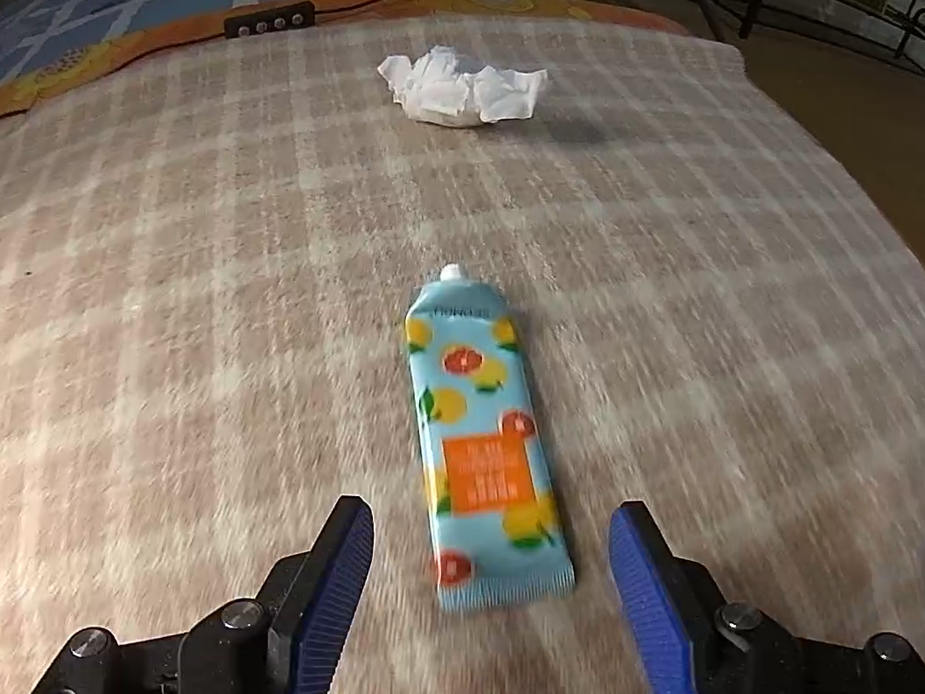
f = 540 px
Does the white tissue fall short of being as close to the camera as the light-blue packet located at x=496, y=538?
yes
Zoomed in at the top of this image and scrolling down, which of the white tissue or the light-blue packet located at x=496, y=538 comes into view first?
the white tissue
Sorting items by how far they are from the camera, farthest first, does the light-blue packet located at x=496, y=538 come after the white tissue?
yes
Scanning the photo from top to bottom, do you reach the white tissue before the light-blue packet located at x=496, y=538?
yes
